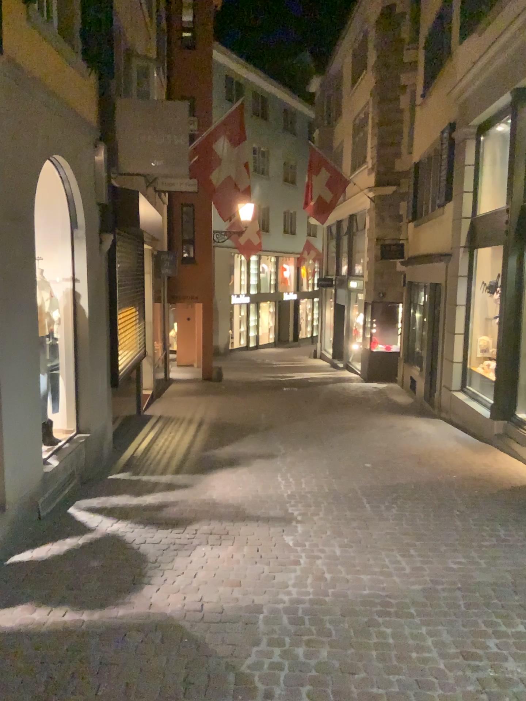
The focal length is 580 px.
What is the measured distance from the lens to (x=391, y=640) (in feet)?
9.61

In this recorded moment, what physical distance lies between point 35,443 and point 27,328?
0.85 meters

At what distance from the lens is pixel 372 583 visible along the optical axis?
356 centimetres

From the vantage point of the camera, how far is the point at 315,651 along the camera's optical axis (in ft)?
9.20

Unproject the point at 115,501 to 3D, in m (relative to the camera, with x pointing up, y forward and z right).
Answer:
(-1.33, 4.91, -1.23)

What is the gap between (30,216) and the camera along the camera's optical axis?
417cm

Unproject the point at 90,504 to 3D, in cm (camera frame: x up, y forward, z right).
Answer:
(-133, 482, -141)

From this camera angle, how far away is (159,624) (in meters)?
3.00

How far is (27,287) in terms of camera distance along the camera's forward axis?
4191 millimetres

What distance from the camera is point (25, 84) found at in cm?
428

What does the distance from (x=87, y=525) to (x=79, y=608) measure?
4.16ft

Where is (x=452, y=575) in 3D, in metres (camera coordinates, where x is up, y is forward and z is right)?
(-1.48, 3.72, 1.21)

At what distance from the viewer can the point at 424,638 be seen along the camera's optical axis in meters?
2.96

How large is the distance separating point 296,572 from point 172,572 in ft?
2.53

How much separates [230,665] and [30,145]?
12.1 feet

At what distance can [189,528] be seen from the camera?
172 inches
